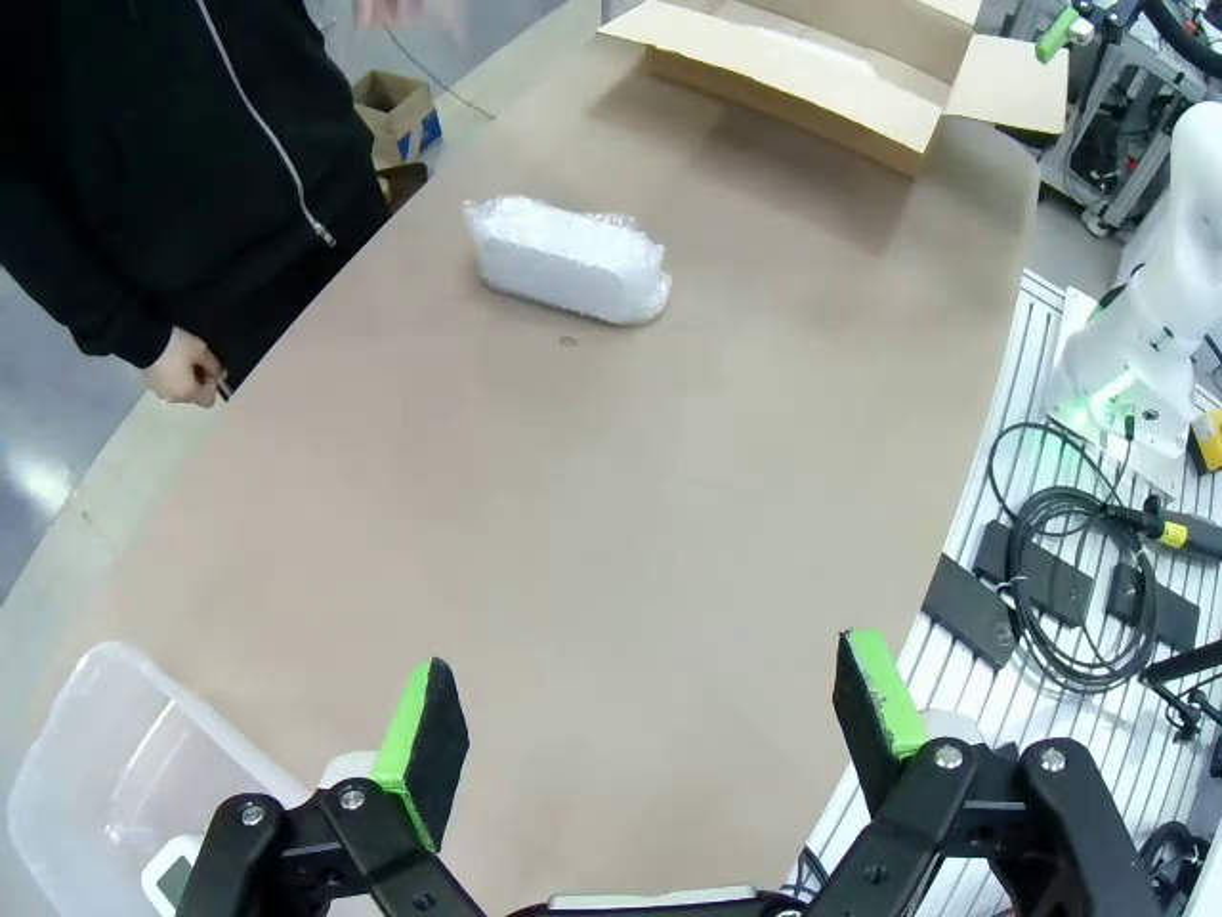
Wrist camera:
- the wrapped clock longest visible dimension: 7 in
